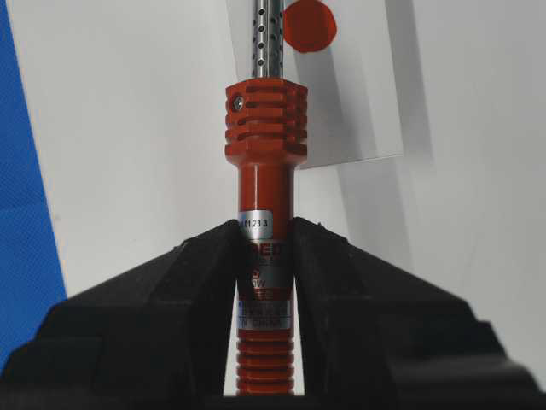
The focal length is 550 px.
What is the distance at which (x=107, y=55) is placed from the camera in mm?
214

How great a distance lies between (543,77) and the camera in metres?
0.212

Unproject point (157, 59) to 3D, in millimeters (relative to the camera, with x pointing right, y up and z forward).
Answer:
(-43, 59, 214)

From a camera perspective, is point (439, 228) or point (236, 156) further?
point (439, 228)

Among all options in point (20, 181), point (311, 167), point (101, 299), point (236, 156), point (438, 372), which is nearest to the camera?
point (438, 372)

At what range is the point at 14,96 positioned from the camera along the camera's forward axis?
0.225m

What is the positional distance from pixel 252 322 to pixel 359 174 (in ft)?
0.288

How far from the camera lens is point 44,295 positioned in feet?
0.771

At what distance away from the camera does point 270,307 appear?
6.01 inches

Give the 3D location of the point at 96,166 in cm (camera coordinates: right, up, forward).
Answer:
(-6.8, 1.8, 21.8)

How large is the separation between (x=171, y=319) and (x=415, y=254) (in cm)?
15.6

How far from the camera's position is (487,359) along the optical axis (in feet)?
0.235

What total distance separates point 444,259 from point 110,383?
0.571 ft

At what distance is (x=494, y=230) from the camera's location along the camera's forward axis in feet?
0.715

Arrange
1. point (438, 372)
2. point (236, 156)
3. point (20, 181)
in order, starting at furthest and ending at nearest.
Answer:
point (20, 181), point (236, 156), point (438, 372)

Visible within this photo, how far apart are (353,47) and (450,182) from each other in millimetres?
66

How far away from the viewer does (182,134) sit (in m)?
0.216

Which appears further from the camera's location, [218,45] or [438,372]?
[218,45]

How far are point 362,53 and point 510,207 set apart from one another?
0.085 metres

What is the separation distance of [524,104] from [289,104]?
109 mm

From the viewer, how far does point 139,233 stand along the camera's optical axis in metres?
0.220

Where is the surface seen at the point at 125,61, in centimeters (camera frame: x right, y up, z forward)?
(-5.6, 5.8, 21.4)

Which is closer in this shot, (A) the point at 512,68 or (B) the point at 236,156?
(B) the point at 236,156
